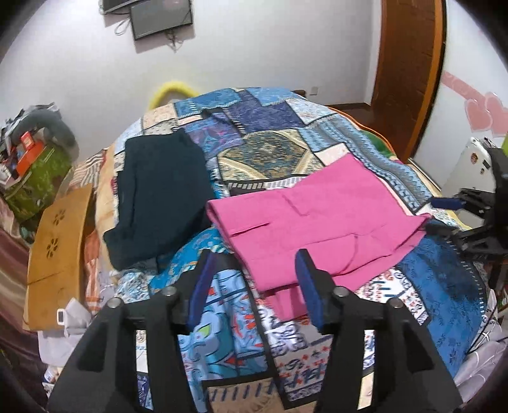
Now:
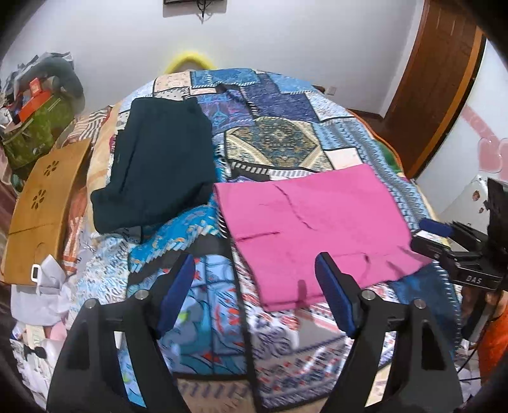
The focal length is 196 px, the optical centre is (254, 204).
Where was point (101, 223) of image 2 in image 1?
[117, 260]
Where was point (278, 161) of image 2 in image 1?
[272, 173]
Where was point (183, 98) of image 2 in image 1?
[171, 130]
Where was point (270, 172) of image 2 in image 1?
[266, 185]
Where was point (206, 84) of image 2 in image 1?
[191, 112]
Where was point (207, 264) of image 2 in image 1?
[220, 280]
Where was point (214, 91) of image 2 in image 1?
[200, 117]
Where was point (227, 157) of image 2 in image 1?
[223, 179]
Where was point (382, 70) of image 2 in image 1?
[357, 58]
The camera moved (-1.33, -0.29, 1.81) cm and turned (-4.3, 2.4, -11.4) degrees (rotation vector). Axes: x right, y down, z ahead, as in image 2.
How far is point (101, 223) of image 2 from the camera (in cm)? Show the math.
Same point in image 1: (117, 260)
Lens distortion: too large to triangulate
Depth by eye ≈ 26.3 cm
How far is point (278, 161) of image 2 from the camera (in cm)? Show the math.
Same point in image 1: (272, 173)
Lens distortion: small
With the camera's turn undone = (272, 173) rotated by (4.3, -2.4, 11.4) degrees = (271, 161)
Shift in x = 271 - 278 = -7 px, too small to triangulate
Depth by eye ≈ 38.3 cm
